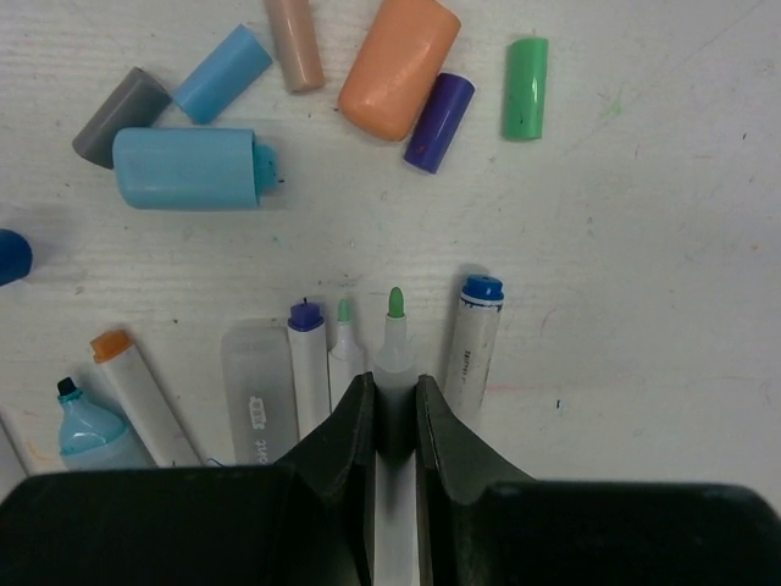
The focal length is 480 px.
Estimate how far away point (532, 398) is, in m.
0.198
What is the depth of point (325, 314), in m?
0.175
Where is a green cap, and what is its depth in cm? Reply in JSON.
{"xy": [525, 73], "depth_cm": 15.1}
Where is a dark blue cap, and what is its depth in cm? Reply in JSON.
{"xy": [452, 94], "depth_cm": 14.8}
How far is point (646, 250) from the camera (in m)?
0.186
